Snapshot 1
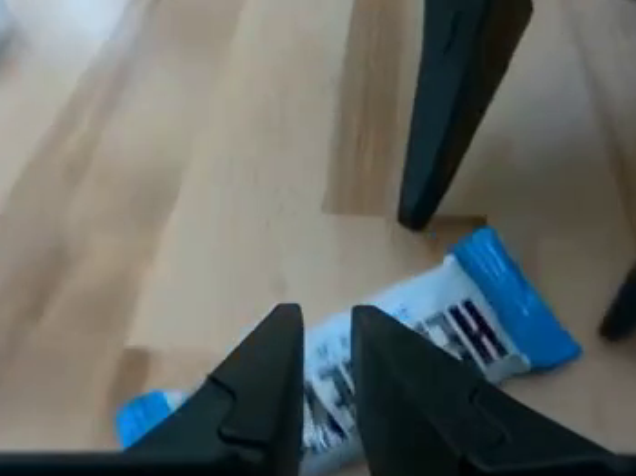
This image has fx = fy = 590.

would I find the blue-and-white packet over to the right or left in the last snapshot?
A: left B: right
B
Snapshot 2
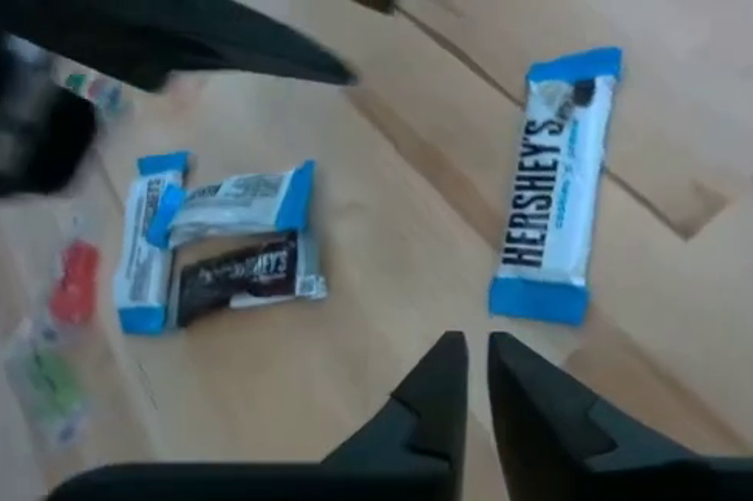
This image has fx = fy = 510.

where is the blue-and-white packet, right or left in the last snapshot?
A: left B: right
B
